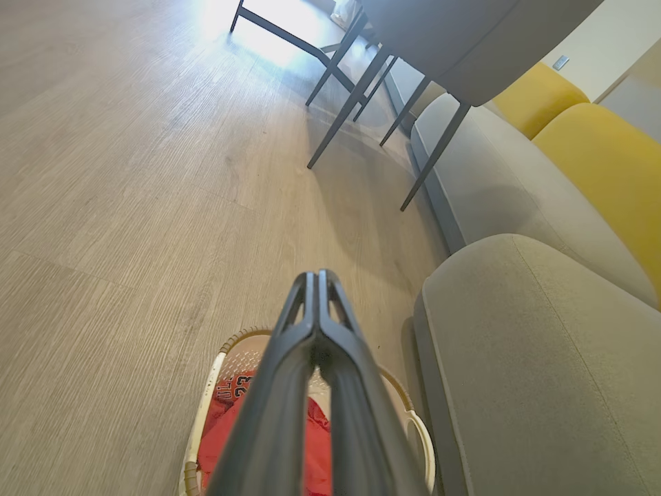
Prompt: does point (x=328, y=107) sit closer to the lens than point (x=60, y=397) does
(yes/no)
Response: no

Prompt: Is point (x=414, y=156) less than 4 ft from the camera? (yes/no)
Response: no

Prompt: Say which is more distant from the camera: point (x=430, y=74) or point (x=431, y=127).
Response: point (x=431, y=127)

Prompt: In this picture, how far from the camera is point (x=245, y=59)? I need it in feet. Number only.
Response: 4.7

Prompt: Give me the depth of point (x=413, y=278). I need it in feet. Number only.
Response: 3.3

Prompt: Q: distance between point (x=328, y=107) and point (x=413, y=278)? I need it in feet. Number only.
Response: 3.1

